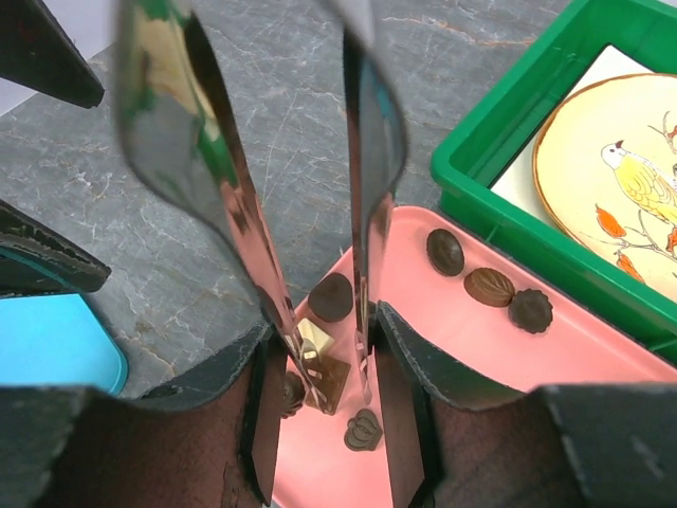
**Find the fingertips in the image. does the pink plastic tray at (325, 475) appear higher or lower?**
lower

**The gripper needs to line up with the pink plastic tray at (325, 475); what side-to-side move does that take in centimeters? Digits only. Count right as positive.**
-0.5

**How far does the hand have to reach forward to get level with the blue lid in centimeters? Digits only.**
6.7

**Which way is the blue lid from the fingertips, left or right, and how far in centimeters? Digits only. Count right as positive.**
-20.5

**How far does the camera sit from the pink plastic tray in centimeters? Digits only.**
25.8

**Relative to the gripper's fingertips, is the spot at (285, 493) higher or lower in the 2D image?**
lower

